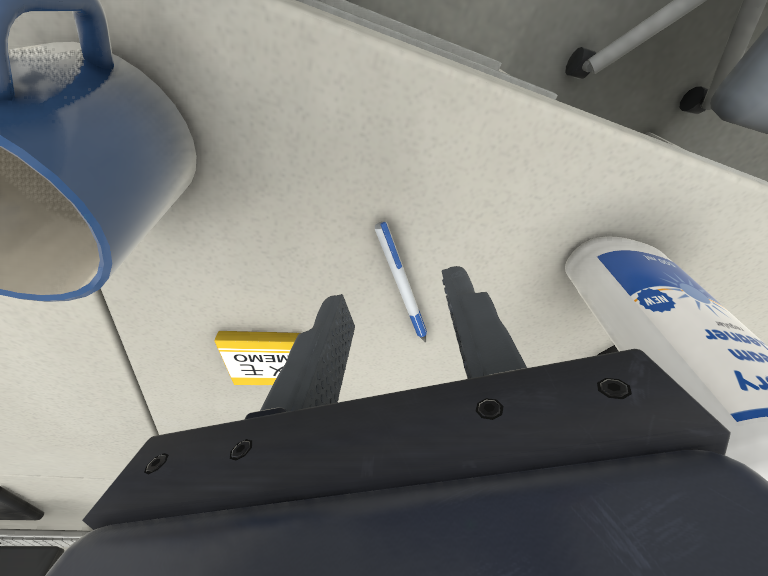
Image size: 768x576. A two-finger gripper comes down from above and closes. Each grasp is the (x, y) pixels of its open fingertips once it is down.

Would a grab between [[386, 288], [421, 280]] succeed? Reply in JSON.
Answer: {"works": true}

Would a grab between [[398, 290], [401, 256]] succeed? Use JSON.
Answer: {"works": false, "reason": "too_narrow"}

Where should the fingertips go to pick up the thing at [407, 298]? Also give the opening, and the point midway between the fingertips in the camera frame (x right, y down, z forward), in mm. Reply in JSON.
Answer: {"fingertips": [[387, 293], [424, 283]], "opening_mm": 31, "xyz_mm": [17, 0, 258]}

